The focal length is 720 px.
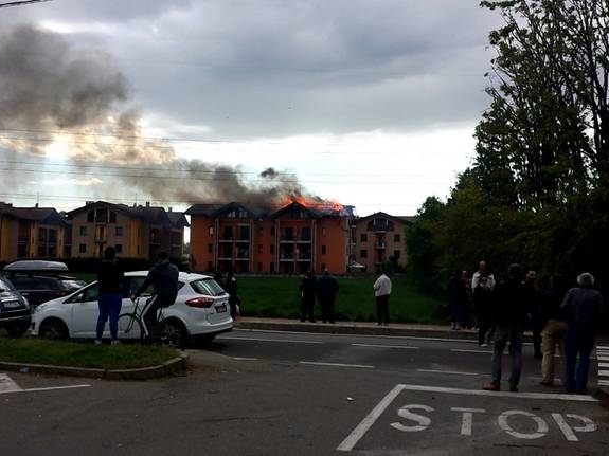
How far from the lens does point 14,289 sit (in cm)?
1702

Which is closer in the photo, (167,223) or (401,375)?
(401,375)

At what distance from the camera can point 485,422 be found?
801 centimetres

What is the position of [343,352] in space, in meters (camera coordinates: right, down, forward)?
(0.83, 2.64, 15.14)

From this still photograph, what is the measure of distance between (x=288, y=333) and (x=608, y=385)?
34.2 ft

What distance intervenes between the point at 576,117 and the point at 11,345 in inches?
825

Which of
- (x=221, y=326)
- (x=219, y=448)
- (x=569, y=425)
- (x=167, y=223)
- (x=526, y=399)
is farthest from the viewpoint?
(x=167, y=223)

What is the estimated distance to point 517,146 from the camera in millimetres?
26733

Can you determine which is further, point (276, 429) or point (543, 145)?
point (543, 145)

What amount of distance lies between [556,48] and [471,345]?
13725 mm

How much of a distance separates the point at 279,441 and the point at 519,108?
2272 cm

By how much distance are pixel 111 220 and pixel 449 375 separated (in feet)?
153

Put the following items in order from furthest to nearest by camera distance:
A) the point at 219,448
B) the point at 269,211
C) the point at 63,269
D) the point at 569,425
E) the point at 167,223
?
the point at 269,211 > the point at 167,223 > the point at 63,269 > the point at 569,425 > the point at 219,448

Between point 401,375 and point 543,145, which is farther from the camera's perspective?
point 543,145

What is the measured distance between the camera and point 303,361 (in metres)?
13.9

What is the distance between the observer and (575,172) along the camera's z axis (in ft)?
79.6

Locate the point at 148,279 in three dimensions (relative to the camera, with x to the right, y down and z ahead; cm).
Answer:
(-265, 89, 1224)

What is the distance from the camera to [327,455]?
6.42 m

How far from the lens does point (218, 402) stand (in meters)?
8.81

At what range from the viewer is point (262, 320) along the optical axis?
2283 cm

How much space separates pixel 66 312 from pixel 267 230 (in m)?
65.1

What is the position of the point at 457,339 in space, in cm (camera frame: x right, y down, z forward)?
(411, 300, 1935)

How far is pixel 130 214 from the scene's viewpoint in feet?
167
